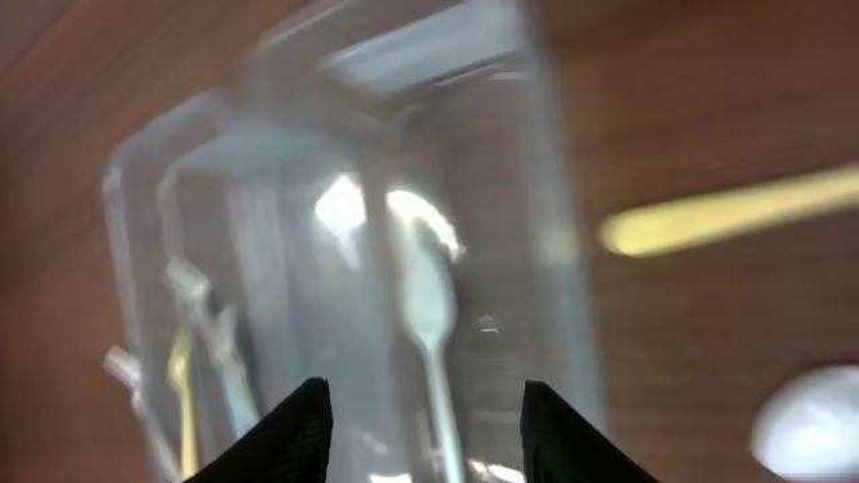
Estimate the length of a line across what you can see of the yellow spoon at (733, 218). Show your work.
Real size ≈ 2.1 cm
Edge pixels: (727, 190), (737, 235)
Size in the image = √((737 − 727)² + (235 − 190)²) = 46 px
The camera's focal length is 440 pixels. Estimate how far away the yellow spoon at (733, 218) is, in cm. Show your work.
Distance = focal length × real size / size in the image = 440 × 2.1 / 46 = 20.1 cm
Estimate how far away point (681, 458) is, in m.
0.22
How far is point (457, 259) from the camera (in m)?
0.27
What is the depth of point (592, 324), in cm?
23.3
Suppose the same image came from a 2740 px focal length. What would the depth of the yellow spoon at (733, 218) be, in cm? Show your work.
Distance = focal length × real size / size in the image = 2740 × 2.1 / 46 = 125.1 cm
